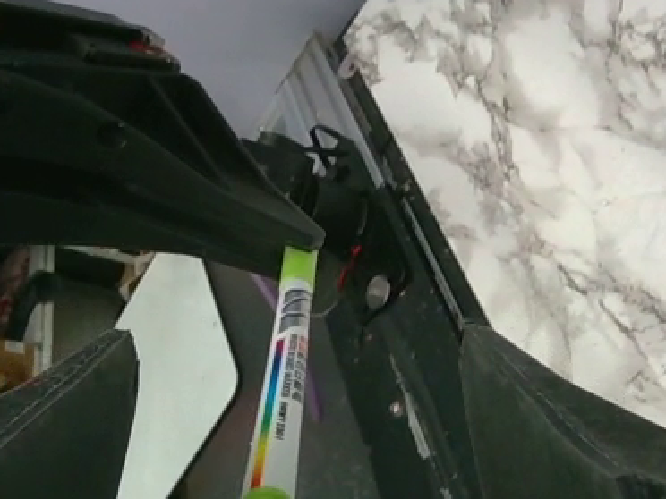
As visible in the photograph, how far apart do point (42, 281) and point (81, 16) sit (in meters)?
2.703

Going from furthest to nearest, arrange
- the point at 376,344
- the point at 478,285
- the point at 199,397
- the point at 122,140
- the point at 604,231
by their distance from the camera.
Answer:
1. the point at 199,397
2. the point at 376,344
3. the point at 478,285
4. the point at 604,231
5. the point at 122,140

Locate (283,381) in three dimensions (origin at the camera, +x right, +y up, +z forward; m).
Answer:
(-0.012, -0.032, 0.172)

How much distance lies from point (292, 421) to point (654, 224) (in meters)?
0.318

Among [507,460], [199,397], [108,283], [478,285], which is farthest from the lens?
[108,283]

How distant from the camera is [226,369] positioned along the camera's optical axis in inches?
30.56

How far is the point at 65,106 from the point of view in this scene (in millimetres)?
187

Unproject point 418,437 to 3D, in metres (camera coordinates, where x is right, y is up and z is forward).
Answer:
(0.062, -0.138, 0.518)

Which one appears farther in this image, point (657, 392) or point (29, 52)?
point (657, 392)

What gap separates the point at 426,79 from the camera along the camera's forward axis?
0.627 meters

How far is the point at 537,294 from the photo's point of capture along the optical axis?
1.519ft

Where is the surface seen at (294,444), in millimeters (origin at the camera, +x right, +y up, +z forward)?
(-8, -43, 154)

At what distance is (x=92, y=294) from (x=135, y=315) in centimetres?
192.1

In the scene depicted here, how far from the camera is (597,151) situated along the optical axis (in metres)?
0.452

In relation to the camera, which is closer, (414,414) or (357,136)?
(414,414)

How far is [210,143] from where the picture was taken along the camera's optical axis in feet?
0.829

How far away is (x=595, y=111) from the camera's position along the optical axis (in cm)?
46.0

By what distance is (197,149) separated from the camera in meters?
0.234

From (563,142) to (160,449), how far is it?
1.998ft

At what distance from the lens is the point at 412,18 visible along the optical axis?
66.8 cm

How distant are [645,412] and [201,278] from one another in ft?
2.037
